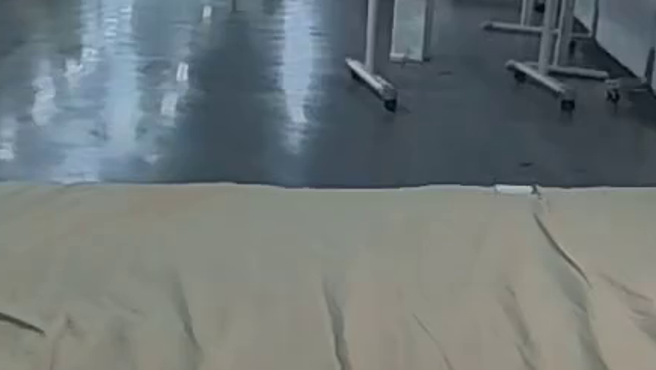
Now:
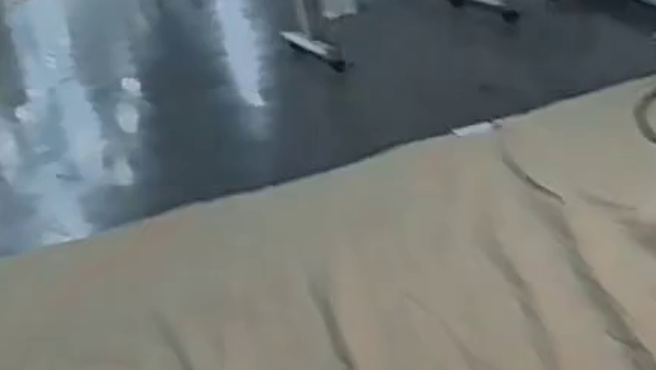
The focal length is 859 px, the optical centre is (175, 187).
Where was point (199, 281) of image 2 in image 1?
[218, 253]
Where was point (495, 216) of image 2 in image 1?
[517, 272]
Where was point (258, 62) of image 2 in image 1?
[312, 81]
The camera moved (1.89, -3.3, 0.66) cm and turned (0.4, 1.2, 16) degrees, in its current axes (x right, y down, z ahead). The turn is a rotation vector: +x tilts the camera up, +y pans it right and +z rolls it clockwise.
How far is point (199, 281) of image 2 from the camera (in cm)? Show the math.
Same point in image 1: (218, 253)
Lens distortion: small
Without the rotation = (218, 253) rotated by (-0.4, -1.2, -16) degrees = (218, 247)
Disparity in y = 247 - 281 = -34 px
Pixels from centre = 247 - 187 = 60 px
Depth = (focal length * move down - pixels from centre * move ahead) / disparity = (859 * (-3.3) - 60 * 0.66) / (-34) = (-2834.7 - 39.6) / (-34) = -2874.3 / (-34) = 84.5 cm
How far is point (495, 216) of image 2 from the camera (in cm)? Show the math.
Same point in image 1: (517, 272)
Lens distortion: too large to triangulate
Depth by eye ≈ 81.5 cm
